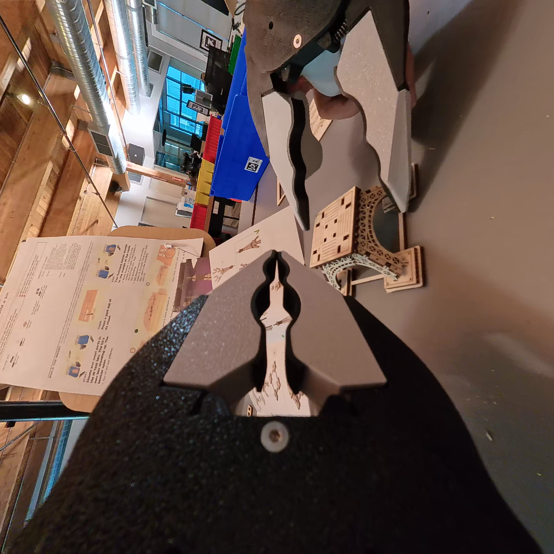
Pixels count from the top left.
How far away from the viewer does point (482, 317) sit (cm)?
Around 10.7 cm.
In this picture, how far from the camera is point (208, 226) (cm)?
Around 181.1 cm.
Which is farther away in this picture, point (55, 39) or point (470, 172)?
Point (55, 39).
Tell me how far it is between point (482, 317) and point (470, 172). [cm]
Around 7.6 cm.
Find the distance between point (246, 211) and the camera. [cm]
Around 65.5 cm.
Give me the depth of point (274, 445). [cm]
Around 5.2 cm.
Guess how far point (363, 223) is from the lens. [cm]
Around 14.9 cm.
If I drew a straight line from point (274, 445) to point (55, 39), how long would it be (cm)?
Around 614.3 cm.
